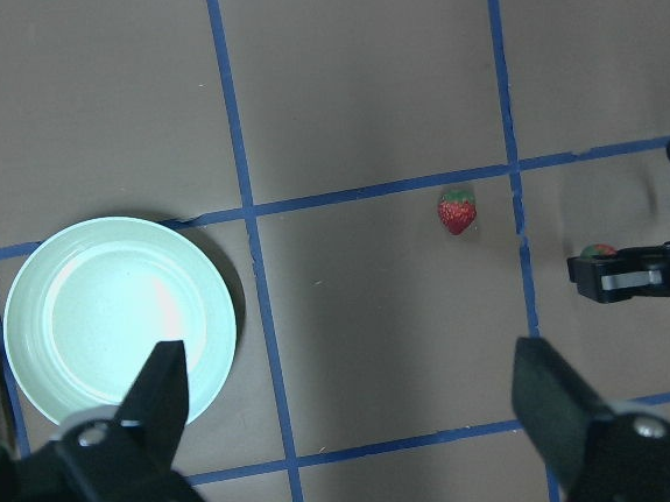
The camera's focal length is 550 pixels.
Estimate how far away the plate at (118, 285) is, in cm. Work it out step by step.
Physical span ≈ 18.7 cm
Edges: (3, 321), (234, 318)
Apparent span = √((234 - 3)² + (321 - 318)²) = 231 px
Distance from the camera = focal length × physical span / apparent span = 550 × 18.7 / 231 = 44.5 cm
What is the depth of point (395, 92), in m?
0.462
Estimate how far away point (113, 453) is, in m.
0.095
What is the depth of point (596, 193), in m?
0.475
